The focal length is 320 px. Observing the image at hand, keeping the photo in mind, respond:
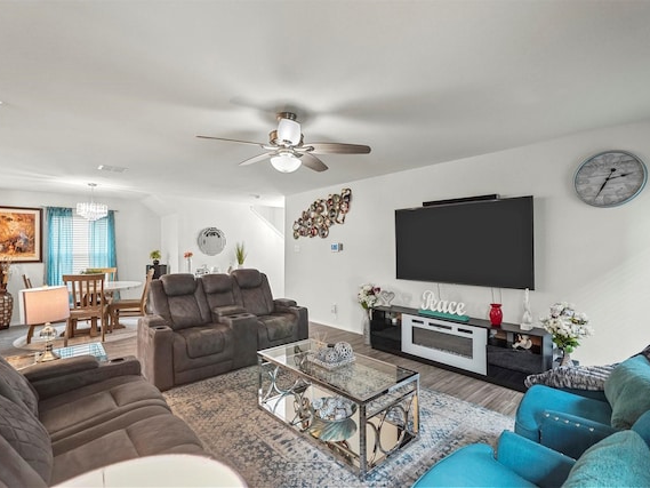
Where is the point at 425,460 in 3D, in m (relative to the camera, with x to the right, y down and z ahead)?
(0.65, 1.39, 2.03)

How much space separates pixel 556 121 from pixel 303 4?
7.95ft

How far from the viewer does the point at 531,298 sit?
3.26m

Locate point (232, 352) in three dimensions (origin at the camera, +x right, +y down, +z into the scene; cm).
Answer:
(-100, 117, 345)

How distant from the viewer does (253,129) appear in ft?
9.40

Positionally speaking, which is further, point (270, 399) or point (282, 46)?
point (270, 399)

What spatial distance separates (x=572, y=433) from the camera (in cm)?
149

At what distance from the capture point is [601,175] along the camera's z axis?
112 inches

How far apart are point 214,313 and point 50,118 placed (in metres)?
2.41

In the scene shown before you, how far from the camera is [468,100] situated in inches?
90.2

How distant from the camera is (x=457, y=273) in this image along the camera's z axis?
12.1ft

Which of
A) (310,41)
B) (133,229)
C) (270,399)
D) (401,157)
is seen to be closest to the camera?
(310,41)

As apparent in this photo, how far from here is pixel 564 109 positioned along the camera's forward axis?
8.00ft

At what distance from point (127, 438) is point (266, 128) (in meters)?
2.38

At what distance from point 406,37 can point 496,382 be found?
3137 millimetres

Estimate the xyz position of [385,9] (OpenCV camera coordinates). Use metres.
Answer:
(0.27, -1.05, 1.43)

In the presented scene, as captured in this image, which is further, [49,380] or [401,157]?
[401,157]

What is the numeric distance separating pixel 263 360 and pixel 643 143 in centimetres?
380

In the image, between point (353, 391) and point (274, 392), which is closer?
point (353, 391)

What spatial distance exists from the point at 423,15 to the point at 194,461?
1826 mm

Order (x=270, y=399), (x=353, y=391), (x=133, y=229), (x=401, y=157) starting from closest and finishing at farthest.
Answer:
(x=353, y=391) < (x=270, y=399) < (x=401, y=157) < (x=133, y=229)

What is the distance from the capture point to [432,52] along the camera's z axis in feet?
5.69

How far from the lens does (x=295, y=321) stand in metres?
4.11
